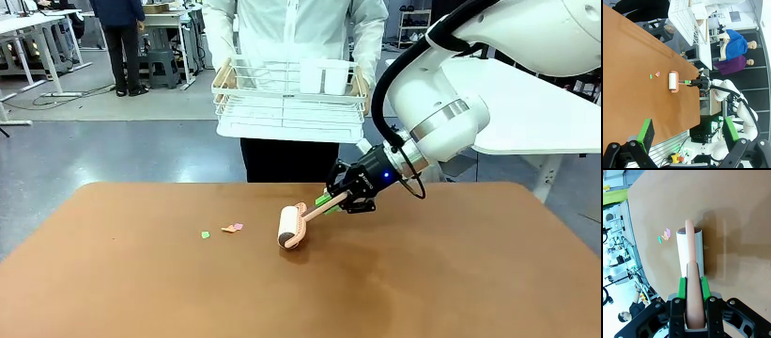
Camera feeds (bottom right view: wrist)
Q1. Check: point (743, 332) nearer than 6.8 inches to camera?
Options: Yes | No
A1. Yes

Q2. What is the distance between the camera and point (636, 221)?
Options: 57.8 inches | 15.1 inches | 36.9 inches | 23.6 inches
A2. 23.6 inches

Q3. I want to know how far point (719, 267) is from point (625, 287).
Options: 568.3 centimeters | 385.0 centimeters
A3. 385.0 centimeters

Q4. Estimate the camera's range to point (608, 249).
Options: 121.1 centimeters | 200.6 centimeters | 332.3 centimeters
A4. 332.3 centimeters

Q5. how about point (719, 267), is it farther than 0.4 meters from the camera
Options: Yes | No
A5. No

